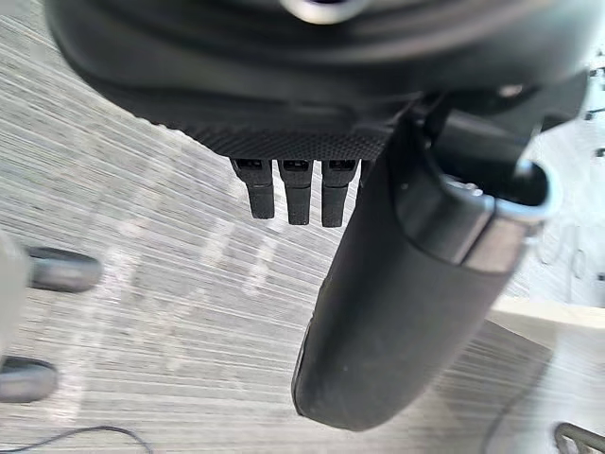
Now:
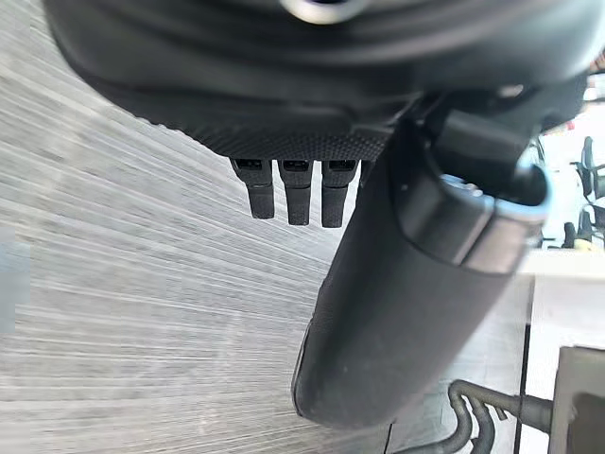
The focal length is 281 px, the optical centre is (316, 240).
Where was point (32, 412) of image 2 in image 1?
[249, 411]
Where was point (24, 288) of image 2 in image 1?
[252, 322]
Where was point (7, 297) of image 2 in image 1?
[242, 328]
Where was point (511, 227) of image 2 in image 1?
on the gripper
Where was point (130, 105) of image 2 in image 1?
on the gripper
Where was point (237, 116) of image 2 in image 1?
on the gripper
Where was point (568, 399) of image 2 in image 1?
out of view
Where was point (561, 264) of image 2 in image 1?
out of view
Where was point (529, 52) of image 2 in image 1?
on the gripper
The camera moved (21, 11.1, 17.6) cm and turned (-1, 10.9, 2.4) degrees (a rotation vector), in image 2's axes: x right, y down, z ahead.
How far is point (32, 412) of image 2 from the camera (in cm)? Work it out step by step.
Match in image 1: (249, 411)
Lens distortion: too large to triangulate
Depth by eye ≈ 45.5 cm
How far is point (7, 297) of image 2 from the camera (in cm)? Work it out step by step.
Match in image 1: (242, 328)
Lens distortion: too large to triangulate
Depth by eye ≈ 43.8 cm
